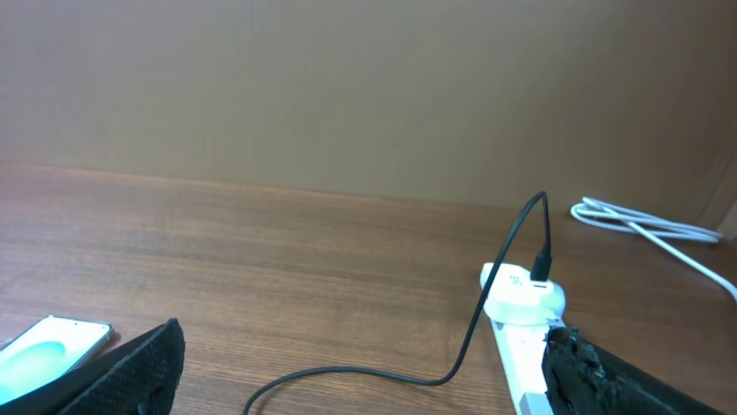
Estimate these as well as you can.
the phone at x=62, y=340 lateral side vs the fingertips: Left.
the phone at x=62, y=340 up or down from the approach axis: Down.
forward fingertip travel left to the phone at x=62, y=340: 16.2 cm.
